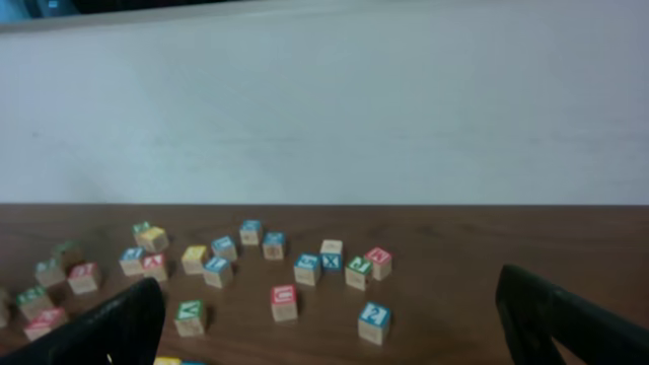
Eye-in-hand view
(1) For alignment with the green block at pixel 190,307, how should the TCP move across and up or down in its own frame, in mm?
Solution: Shift 167mm to the left and 245mm down.
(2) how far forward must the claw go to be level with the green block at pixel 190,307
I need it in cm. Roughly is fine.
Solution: Roughly 24cm ahead of the tips.
